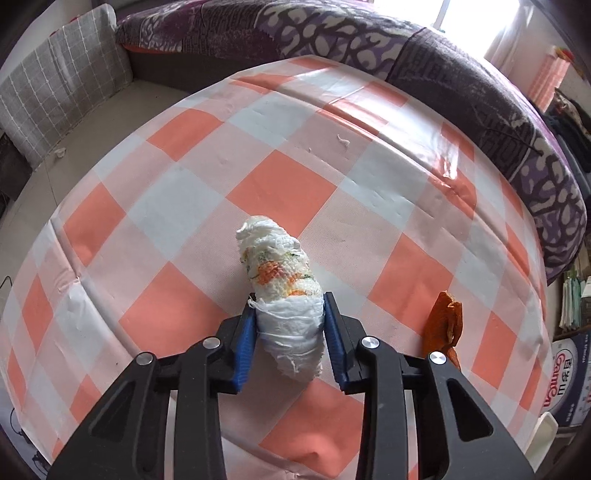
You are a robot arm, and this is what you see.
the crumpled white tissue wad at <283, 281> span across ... 0.033 m.
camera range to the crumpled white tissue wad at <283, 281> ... 0.101 m.
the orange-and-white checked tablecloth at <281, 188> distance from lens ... 0.153 m.
